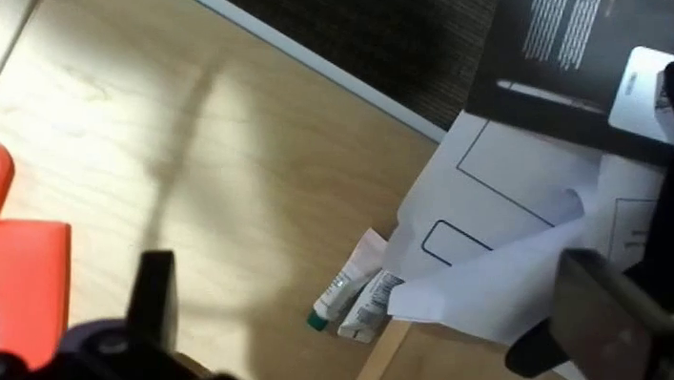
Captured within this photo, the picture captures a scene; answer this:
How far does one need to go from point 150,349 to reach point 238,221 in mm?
312

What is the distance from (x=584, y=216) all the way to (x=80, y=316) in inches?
11.38

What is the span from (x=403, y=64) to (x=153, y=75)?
0.779m

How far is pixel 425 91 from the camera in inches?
45.34

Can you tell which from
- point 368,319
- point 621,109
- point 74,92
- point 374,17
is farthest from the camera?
point 374,17

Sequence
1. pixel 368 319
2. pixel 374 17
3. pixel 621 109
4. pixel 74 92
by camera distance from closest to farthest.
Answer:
1. pixel 621 109
2. pixel 74 92
3. pixel 368 319
4. pixel 374 17

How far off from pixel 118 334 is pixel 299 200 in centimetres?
31.2

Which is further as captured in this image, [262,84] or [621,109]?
[262,84]

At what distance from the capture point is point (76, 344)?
11.0 cm

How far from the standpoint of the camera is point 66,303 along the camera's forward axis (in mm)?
410

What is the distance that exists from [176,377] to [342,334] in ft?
1.087

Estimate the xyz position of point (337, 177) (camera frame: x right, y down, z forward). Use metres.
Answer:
(-0.001, -0.008, 0.425)

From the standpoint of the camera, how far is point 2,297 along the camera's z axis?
15.39 inches

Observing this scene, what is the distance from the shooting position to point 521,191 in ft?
1.159

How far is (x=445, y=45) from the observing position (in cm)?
114.7

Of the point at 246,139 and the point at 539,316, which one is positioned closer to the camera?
the point at 539,316

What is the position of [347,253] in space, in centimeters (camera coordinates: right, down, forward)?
(0.5, 3.9, 43.2)

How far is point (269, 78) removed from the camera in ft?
1.352

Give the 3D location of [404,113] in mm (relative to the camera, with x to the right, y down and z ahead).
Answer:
(39, -45, 427)

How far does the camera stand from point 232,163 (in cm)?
41.6

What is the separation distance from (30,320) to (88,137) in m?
0.115

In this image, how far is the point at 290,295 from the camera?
0.431 metres

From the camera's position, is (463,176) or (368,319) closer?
(463,176)
